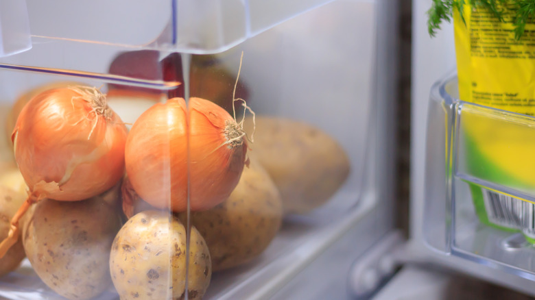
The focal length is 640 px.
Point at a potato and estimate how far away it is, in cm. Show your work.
Position in the image: (241, 219)
Opposite edges: (212, 268), (270, 178)
Apparent span = √((270 - 212)² + (268 - 178)²) = 107 px
True span ≈ 7.2 cm
Distance = focal length · true span / apparent span = 640 · 7.2 / 107 = 43.1 cm
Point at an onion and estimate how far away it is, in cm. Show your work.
Position in the image: (173, 150)
Opposite edges: (126, 166), (245, 142)
Apparent span = √((245 - 126)² + (166 - 142)²) = 121 px
True span ≈ 7.2 cm
Distance = focal length · true span / apparent span = 640 · 7.2 / 121 = 38.1 cm
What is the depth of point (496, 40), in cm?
41.4
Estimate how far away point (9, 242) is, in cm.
41.9
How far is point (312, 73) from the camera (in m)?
0.497
